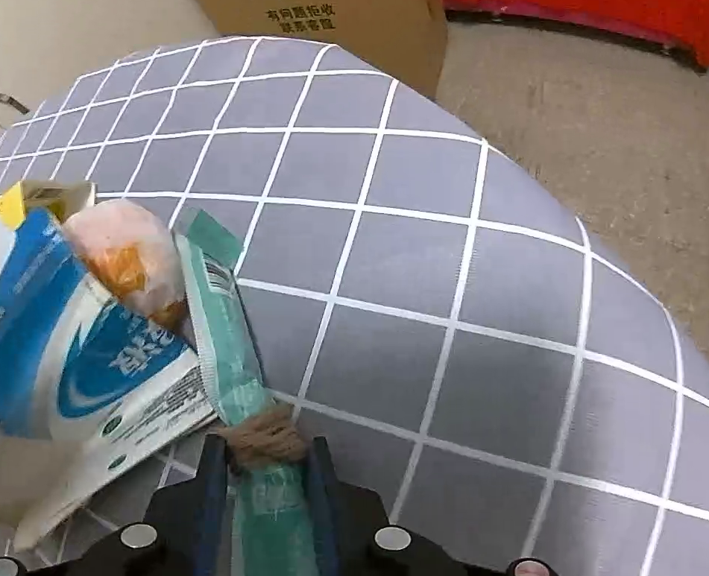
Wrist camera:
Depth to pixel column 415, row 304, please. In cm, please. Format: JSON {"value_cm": 13.4}
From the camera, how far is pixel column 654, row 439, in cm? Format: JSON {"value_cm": 10.2}
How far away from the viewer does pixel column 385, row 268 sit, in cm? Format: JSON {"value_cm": 14.1}
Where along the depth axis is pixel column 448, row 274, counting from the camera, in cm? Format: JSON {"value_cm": 13.5}
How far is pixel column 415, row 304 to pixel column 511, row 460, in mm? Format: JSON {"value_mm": 52}
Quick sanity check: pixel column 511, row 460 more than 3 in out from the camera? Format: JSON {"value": true}
